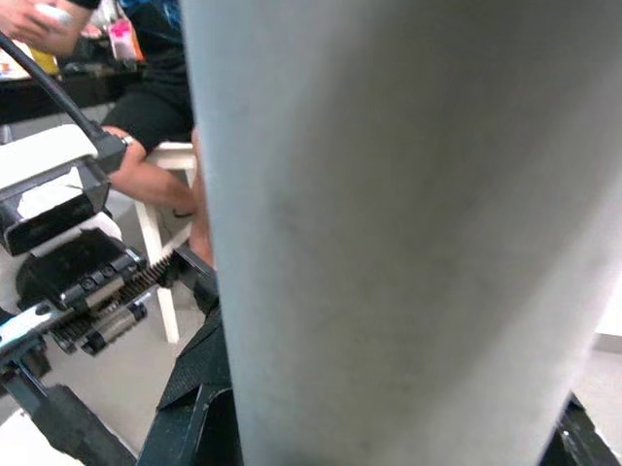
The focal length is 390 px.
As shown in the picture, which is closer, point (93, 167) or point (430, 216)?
point (430, 216)

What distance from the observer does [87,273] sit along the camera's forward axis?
0.589 ft

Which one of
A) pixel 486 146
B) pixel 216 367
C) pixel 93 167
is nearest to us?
pixel 486 146

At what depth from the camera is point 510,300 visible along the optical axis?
1.93 inches

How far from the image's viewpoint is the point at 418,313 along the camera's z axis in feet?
0.165

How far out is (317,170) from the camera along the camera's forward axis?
4.6 centimetres

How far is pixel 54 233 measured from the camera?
0.170 m

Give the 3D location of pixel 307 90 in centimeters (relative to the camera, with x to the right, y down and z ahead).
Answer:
(0.0, -1.5, 4.3)

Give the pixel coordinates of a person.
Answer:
[155, 126]

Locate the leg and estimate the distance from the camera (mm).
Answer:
[390,234], 47 mm

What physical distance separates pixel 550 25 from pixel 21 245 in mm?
187

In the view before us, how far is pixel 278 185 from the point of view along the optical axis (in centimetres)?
4.8

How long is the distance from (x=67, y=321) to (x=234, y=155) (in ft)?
0.585

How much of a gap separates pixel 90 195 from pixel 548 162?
16.4 cm

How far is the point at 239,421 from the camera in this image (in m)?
0.063

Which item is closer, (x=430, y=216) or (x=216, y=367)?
(x=430, y=216)

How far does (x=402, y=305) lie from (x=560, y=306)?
0.021m

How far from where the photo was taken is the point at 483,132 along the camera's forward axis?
0.138ft

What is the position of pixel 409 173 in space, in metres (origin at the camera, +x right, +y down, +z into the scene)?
(0.011, -0.006, 0.044)
